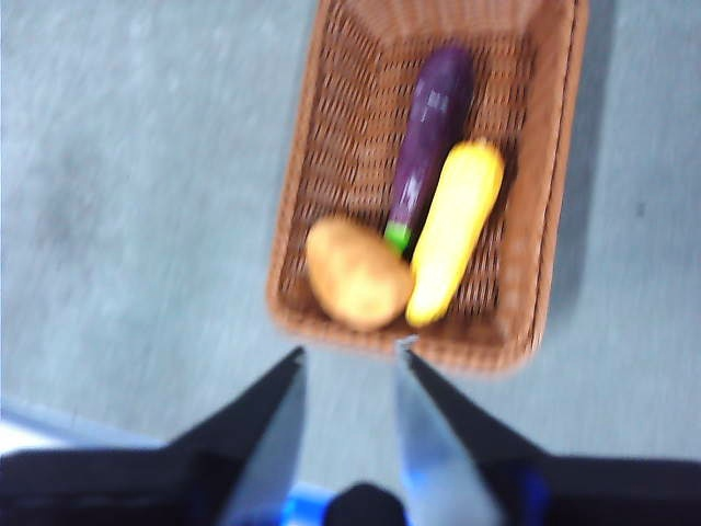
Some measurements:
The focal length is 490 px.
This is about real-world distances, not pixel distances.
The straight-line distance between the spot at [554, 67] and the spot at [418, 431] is 30.2 centimeters.
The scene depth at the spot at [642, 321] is 33.6 centimeters.
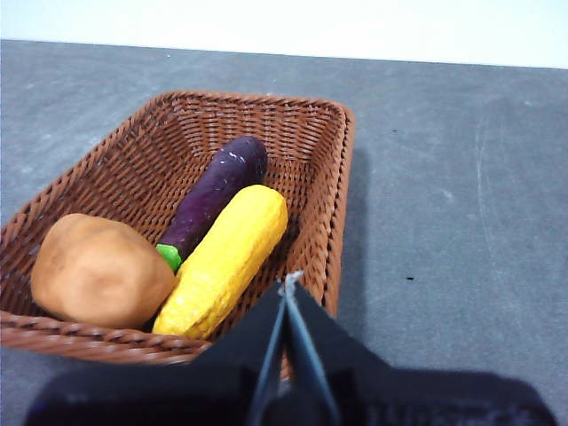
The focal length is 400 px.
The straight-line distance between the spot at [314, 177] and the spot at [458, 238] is 13.2 centimeters.
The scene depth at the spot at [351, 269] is 29.6 centimeters.
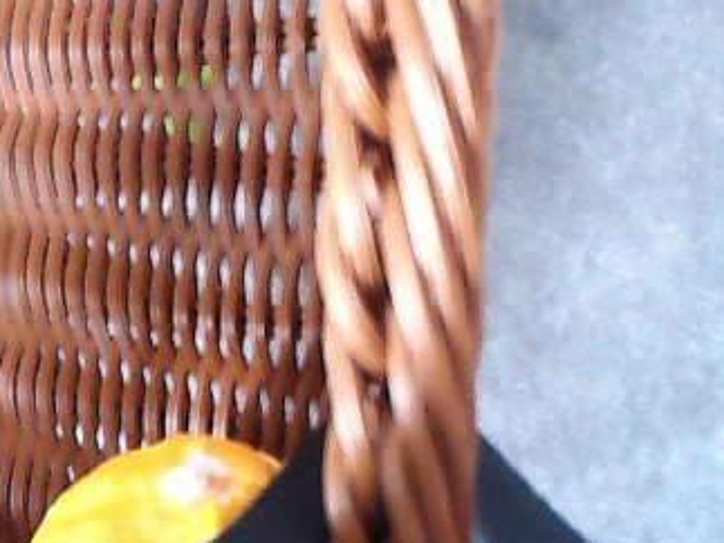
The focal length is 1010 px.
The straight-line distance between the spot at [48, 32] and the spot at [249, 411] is 8.9 centimeters.
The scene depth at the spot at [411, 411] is 9.1 centimeters.
